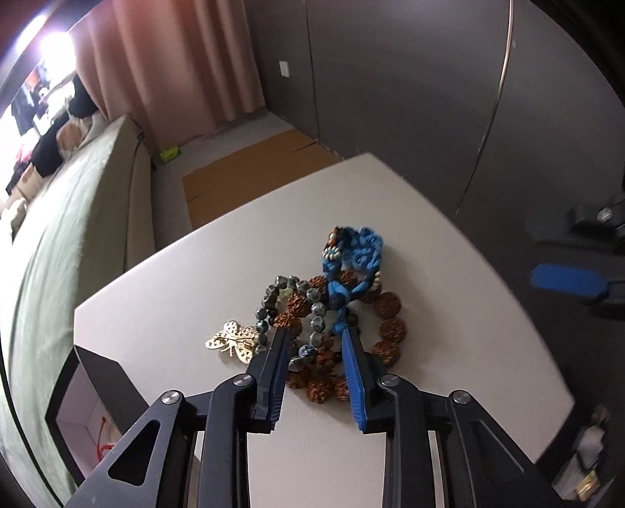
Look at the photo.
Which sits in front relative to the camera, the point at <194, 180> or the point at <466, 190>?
point at <466, 190>
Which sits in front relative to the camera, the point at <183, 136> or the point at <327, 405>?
point at <327, 405>
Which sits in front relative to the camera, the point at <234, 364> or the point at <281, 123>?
point at <234, 364>
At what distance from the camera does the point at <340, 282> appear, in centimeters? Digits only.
15.9
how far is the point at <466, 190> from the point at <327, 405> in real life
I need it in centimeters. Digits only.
58.3
